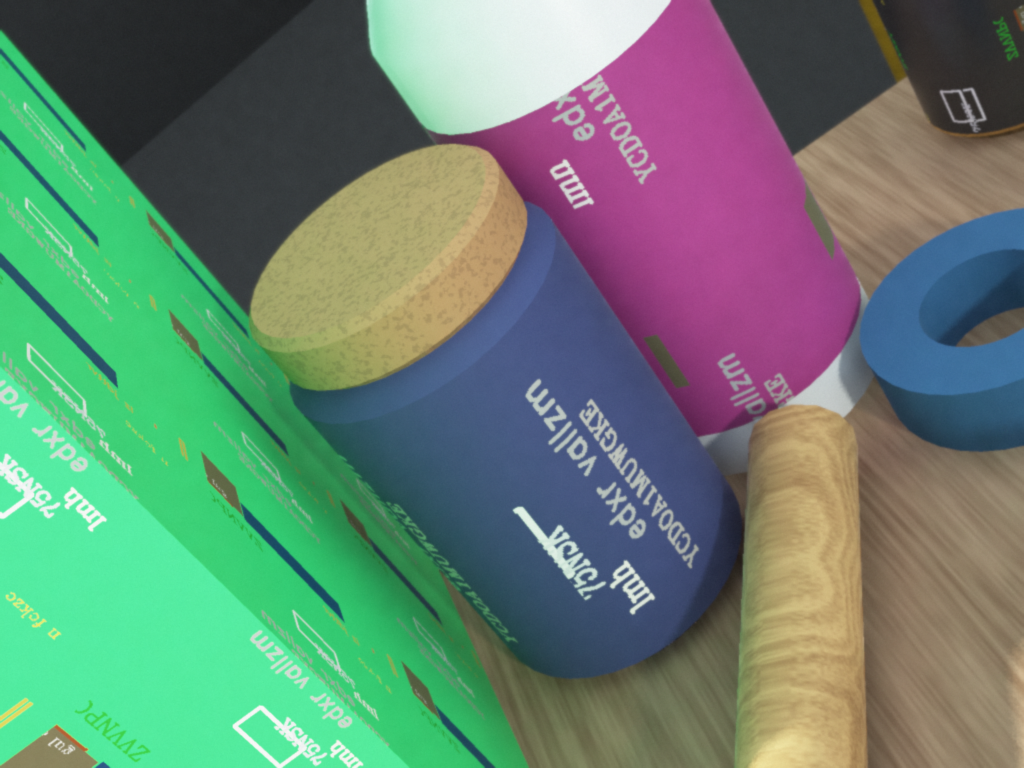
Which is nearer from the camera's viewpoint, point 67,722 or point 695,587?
point 67,722

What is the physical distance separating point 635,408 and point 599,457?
0.049 feet

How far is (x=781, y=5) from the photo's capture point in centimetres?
190.8

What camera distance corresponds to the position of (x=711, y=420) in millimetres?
348

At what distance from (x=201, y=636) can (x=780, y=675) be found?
0.118 meters

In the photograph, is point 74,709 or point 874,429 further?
point 874,429

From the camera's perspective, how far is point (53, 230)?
0.256m

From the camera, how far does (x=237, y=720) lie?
0.720ft

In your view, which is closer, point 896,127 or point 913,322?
point 913,322

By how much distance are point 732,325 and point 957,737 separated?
105 millimetres

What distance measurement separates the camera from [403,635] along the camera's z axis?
0.297 meters

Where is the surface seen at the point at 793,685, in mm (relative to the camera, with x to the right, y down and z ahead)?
(54, 57, 271)

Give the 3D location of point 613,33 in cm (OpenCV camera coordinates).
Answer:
(2.1, -7.2, 29.1)

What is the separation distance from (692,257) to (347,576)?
10.5 centimetres

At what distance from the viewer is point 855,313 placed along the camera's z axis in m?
0.353

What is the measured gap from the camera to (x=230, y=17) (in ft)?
9.909

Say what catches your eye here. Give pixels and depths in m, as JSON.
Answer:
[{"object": "jar", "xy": [499, 411], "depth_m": 0.282}]

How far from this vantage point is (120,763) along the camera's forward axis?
0.216 metres
